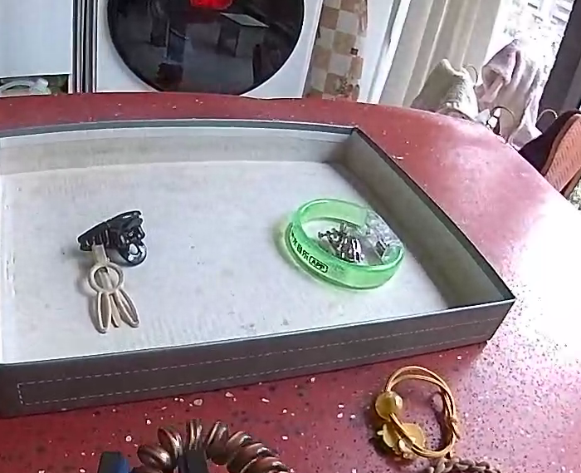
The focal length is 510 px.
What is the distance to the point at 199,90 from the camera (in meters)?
1.322

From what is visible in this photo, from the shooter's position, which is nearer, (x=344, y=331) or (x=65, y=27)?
(x=344, y=331)

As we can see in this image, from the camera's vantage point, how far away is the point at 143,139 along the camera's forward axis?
36.1 centimetres

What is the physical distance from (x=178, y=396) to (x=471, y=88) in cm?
93.2

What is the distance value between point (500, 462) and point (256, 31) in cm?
124.1

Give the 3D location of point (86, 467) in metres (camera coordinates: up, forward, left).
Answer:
(-0.092, 0.178, 0.080)

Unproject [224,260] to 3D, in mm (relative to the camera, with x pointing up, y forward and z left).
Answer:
(-14, 299, 39)

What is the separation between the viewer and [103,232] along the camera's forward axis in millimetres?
272

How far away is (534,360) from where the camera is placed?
1.033 ft

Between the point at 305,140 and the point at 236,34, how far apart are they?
963 millimetres

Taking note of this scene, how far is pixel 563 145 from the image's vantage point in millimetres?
871

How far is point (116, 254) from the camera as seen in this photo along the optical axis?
0.278 metres

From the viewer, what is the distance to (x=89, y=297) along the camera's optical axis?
0.249m

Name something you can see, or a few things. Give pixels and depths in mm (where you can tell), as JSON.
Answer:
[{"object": "beige charm", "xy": [107, 280], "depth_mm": 257}, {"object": "grey tray", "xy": [233, 371], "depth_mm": 221}, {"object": "green bangle", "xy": [345, 248]}]

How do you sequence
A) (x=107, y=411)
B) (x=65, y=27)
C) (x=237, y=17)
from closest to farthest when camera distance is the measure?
(x=107, y=411)
(x=65, y=27)
(x=237, y=17)

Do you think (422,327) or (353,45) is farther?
(353,45)

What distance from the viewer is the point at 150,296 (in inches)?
10.26

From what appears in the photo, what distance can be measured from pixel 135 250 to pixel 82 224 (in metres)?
0.047
